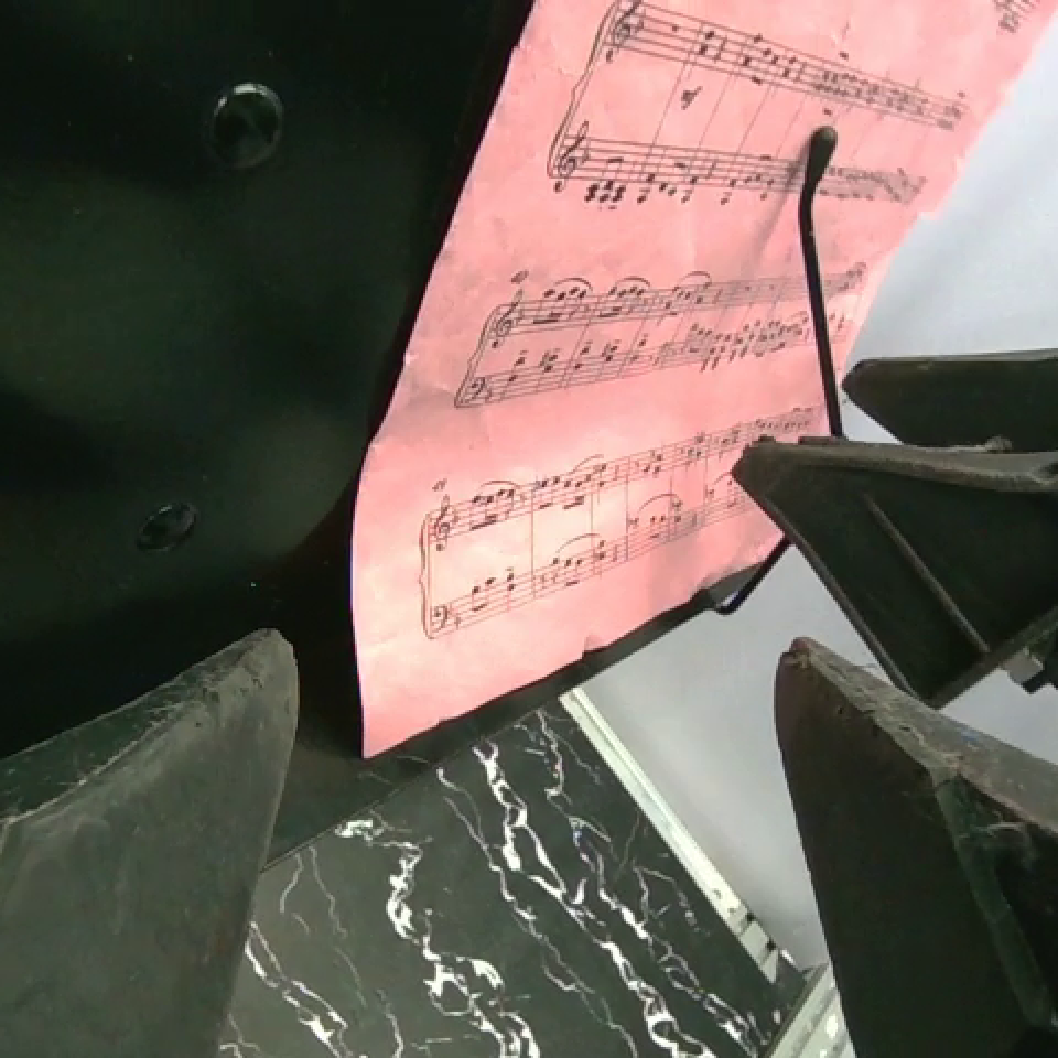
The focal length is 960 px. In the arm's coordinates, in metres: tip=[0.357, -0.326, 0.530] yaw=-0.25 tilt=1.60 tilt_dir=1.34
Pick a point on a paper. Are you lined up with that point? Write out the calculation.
Paper: pixel (613, 351)
Where the gripper would land if lowered straight down: (344, 820)
Offset right in the picture: about 0.019 m
Offset up in the picture: about 0.088 m
Picture right, in the arm's axes = (cos(yaw), sin(yaw)) = (cos(-0.25), sin(-0.25)) = (0.969, -0.247)
Picture up, in the arm's axes = (-sin(yaw), cos(yaw)) = (0.247, 0.969)
Move = offset right * picture right + offset up * picture up = 0.019 * (0.969, -0.247) + 0.088 * (0.247, 0.969) = (0.040, 0.081) m
Goal = tip + move = (0.357, -0.326) + (0.040, 0.081) = (0.397, -0.245) m
Length of the move = sqrt(0.040^2 + 0.081^2) = 0.090 m
Lined up (within 0.02 m)? 0.090 >= 0.02, so no
